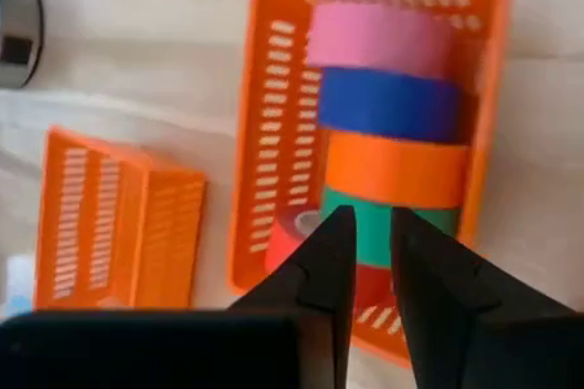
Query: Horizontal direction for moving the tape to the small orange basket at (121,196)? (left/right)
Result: left
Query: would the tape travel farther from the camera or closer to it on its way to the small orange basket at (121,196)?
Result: farther
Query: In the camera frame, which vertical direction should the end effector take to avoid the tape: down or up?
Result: down
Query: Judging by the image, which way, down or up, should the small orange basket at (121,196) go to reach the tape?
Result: up
